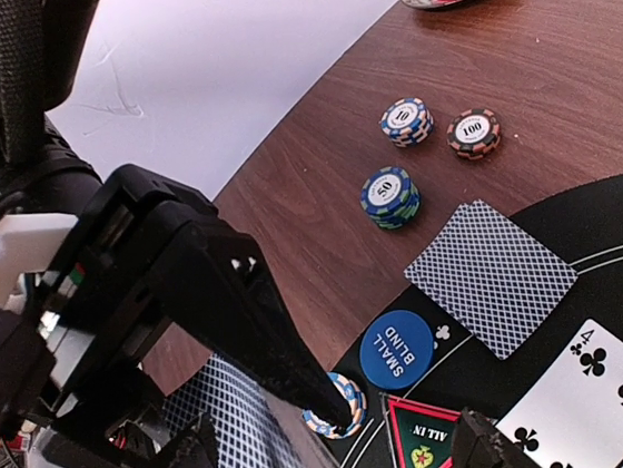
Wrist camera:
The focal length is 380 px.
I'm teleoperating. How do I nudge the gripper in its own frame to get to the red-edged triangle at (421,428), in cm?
right by 5 cm, down by 8 cm and forward by 6 cm
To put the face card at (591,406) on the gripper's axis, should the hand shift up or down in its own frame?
down
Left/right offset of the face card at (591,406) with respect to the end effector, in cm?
right by 12 cm
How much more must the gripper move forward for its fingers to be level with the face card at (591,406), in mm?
32 mm
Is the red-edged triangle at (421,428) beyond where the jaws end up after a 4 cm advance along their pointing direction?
yes
